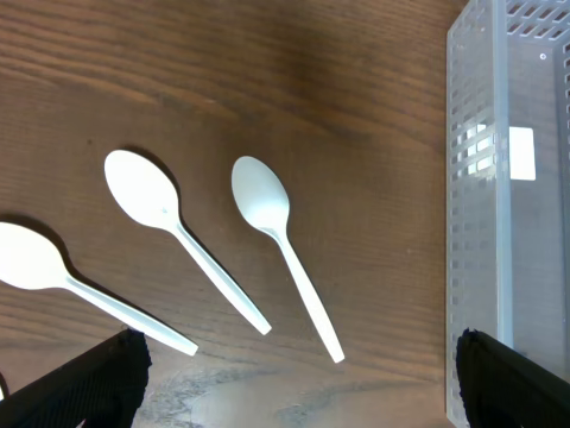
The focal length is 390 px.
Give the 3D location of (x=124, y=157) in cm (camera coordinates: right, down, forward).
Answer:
(-11.6, -4.1, 28.2)

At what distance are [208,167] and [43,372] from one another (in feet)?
0.601

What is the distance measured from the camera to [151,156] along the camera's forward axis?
0.963ft

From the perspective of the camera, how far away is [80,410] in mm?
72

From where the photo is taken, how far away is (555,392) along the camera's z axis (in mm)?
61

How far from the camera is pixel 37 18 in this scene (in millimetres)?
299

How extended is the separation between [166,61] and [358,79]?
15.3cm

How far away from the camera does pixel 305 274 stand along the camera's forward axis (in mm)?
293

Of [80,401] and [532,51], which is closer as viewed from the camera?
[80,401]

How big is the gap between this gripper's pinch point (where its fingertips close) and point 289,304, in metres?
0.197

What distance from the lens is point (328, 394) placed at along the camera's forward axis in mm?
284

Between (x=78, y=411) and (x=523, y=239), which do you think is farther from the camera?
(x=523, y=239)

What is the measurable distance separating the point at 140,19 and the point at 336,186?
0.202 m

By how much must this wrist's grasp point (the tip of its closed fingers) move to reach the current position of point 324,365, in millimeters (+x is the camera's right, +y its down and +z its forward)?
(27, 79, 191)

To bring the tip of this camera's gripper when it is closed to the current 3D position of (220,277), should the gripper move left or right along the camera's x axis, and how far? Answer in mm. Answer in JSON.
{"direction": "left", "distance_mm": 50}

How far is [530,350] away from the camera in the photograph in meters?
0.299

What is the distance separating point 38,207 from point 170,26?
0.169m

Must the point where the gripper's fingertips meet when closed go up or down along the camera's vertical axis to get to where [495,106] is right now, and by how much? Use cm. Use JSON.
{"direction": "up", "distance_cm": 10.0}

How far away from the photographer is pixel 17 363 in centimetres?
26.9

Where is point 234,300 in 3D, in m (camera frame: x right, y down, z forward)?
(-0.037, 0.063, 0.285)

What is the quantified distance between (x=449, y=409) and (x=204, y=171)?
260mm

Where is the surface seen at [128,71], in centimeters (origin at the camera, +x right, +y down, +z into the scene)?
(-12.0, -10.9, 30.0)

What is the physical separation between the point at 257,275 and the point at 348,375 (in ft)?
0.333

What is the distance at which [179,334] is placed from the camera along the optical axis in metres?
0.280

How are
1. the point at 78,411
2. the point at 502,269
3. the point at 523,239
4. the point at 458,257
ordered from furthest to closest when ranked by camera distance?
1. the point at 523,239
2. the point at 458,257
3. the point at 502,269
4. the point at 78,411

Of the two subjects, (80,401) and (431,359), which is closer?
(80,401)

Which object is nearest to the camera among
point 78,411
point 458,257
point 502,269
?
point 78,411
